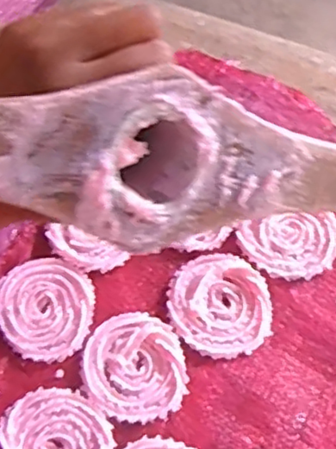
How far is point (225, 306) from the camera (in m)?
0.465
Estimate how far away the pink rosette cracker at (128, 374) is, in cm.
45.1
